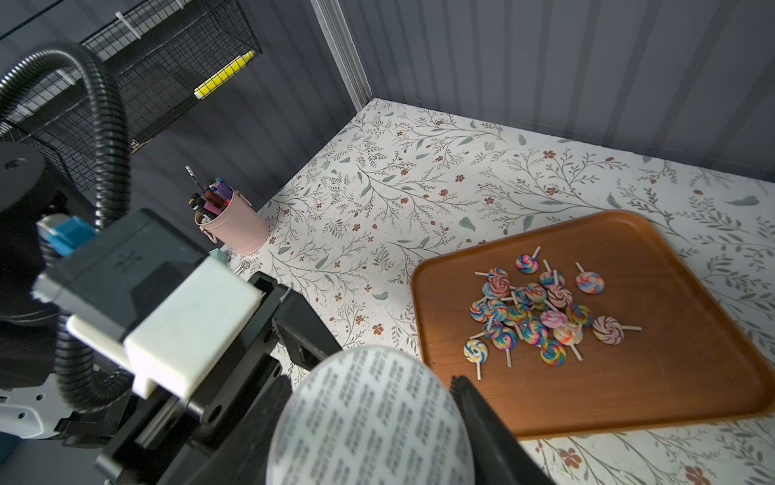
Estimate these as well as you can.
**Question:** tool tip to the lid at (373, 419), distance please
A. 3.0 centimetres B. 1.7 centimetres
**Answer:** A. 3.0 centimetres

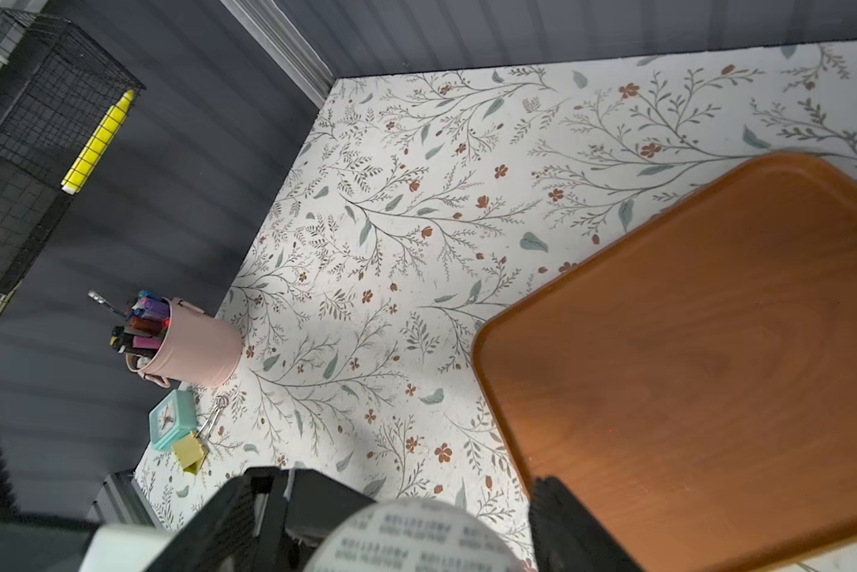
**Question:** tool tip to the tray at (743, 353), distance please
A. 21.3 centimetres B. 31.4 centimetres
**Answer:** B. 31.4 centimetres

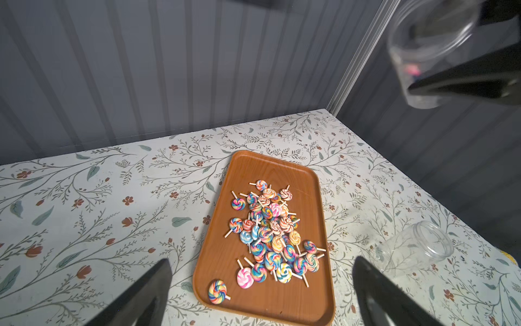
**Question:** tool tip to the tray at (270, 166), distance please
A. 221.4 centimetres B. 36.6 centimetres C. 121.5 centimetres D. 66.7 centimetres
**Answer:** B. 36.6 centimetres

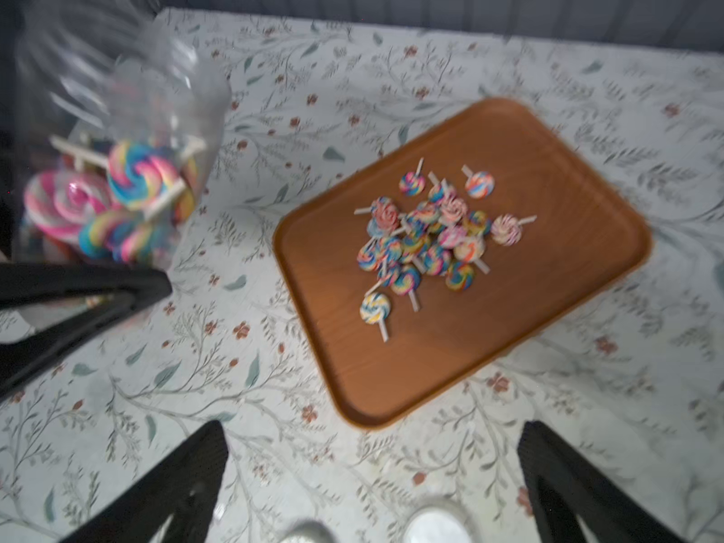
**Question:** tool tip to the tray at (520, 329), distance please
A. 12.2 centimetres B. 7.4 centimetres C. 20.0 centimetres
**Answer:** C. 20.0 centimetres

